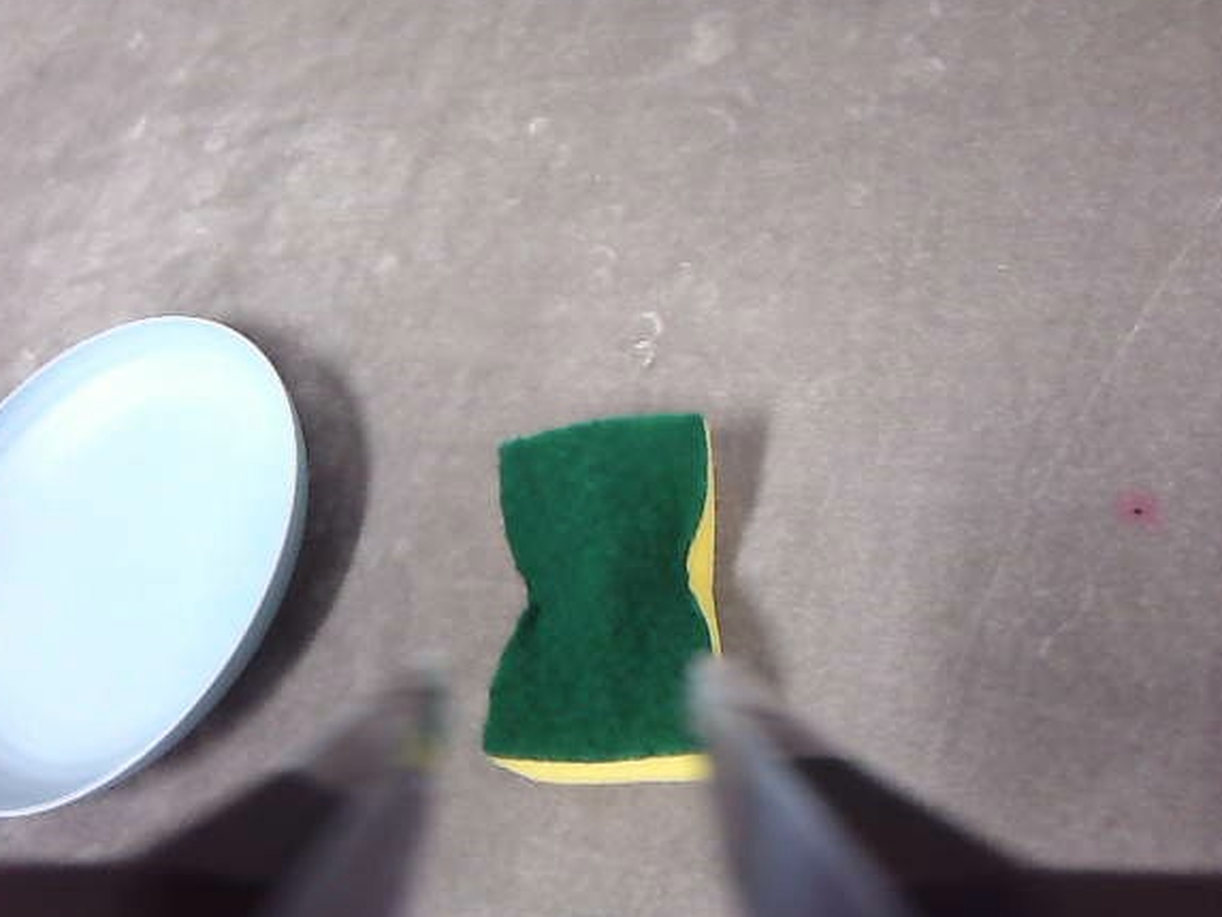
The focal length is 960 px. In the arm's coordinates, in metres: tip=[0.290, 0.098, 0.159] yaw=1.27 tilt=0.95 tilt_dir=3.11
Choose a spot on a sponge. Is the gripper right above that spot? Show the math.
Sponge: at (608, 500)
Where the gripper would land: (760, 866)
Error right in the picture ~ -0.028 m
Error up in the picture ~ 0.095 m
Picture right, in the arm's axes = (cos(yaw), sin(yaw)) = (cos(1.27), sin(1.27)) = (0.296, 0.955)
Picture up, in the arm's axes = (-sin(yaw), cos(yaw)) = (-0.955, 0.296)
Move = error right * picture right + error up * picture up = -0.028 * (0.296, 0.955) + 0.095 * (-0.955, 0.296) = (-0.099, 0.001) m
Target = tip + move = (0.290, 0.098) + (-0.099, 0.001) = (0.191, 0.099) m
Distance to move = sqrt((-0.099)**2 + 0.001**2) = 0.099 m
Lined up (within 0.02 m)? 0.099 >= 0.02, so no
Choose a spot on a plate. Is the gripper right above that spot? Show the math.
Plate: at (97, 561)
Where the gripper would land: (760, 866)
Error right in the picture ~ -0.254 m
Error up in the picture ~ 0.126 m
Picture right, in the arm's axes = (cos(yaw), sin(yaw)) = (cos(1.27), sin(1.27)) = (0.296, 0.955)
Picture up, in the arm's axes = (-sin(yaw), cos(yaw)) = (-0.955, 0.296)
Move = error right * picture right + error up * picture up = -0.254 * (0.296, 0.955) + 0.126 * (-0.955, 0.296) = (-0.196, -0.205) m
Target = tip + move = (0.290, 0.098) + (-0.196, -0.205) = (0.094, -0.107) m
Distance to move = sqrt((-0.196)**2 + (-0.205)**2) = 0.284 m
Lined up (within 0.02 m)? 0.284 >= 0.02, so no
